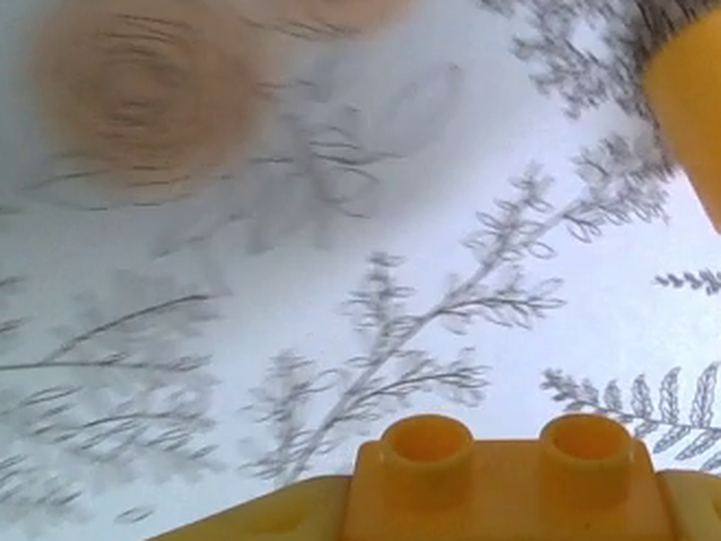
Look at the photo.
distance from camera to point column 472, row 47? about 14.9 centimetres
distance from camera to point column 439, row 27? about 14.9 centimetres
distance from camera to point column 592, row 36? about 14.7 centimetres
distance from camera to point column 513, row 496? about 8.1 centimetres
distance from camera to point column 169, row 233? about 16.3 centimetres
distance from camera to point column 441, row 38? about 14.9 centimetres
